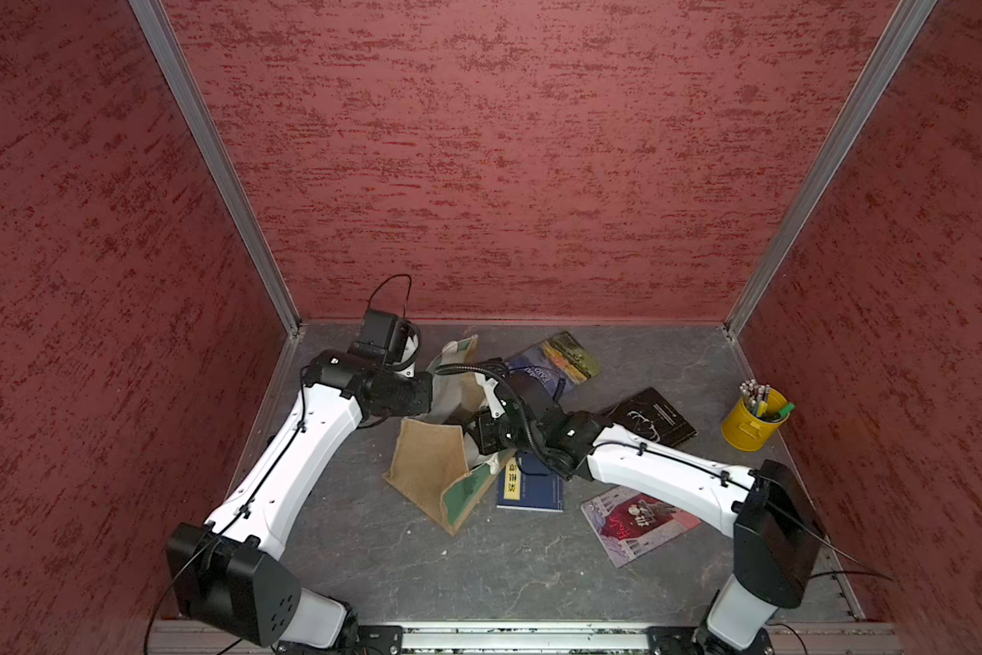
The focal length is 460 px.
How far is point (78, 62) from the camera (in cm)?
62.0
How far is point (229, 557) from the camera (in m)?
0.473
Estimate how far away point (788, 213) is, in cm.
100.4
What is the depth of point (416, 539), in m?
0.877
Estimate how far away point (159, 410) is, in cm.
77.0
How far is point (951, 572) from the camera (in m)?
0.679
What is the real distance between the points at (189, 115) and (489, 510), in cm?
91.7
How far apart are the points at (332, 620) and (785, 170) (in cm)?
114.7
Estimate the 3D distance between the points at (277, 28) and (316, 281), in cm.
53.8
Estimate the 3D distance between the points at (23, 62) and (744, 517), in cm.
95.7
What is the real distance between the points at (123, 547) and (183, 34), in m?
0.827
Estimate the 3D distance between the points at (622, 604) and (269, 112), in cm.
109.2
